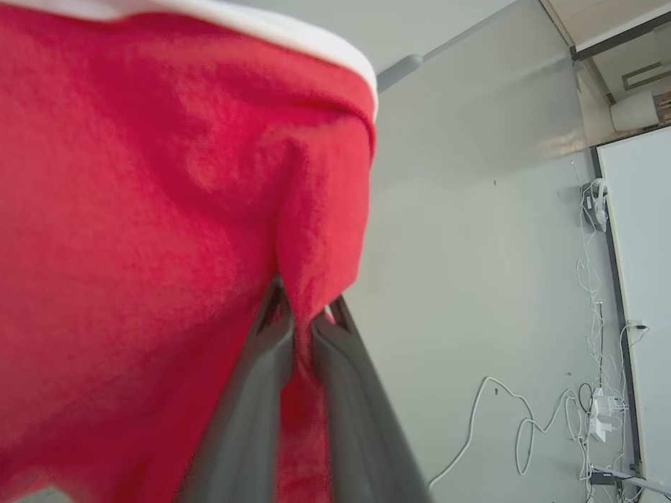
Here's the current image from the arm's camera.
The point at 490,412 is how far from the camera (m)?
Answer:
1.30 metres
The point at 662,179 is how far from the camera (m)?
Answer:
2.73 metres
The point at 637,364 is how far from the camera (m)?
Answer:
2.74 metres
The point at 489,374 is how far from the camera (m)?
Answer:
1.32 metres
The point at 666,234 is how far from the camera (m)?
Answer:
2.69 metres
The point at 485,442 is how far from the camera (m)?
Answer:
1.25 metres
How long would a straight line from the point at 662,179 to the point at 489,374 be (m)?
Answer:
2.46 metres
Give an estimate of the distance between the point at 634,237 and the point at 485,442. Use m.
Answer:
2.41 metres
